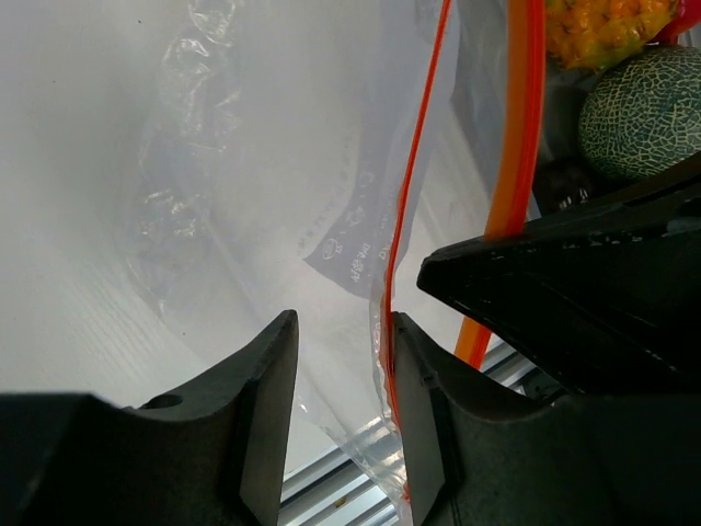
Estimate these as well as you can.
[request] How far away along the pointing direction is the netted green melon near (646, 115) from the gripper fingertips?
(A) 8.7 inches
(B) 18.8 inches
(C) 4.0 inches
(D) 1.9 inches
[reply] A
[request] How far off is the bag near (209, 164) from the hand's fingertips?
(A) 15.6 inches
(B) 9.1 inches
(C) 45.2 inches
(D) 26.5 inches
[reply] B
[request] Relative to my gripper, is the netted green melon near (646, 115) on the left or the right?
(A) right
(B) left
[reply] A
[request] distance left right from fingers to the pineapple near (602, 26)?
(A) right 7.6 inches
(B) left 7.6 inches
[reply] A
[request] How far ahead of the fingertips, along the approach axis, is the pineapple near (602, 26)?
(A) 10.6 inches
(B) 17.8 inches
(C) 29.7 inches
(D) 49.7 inches
[reply] A
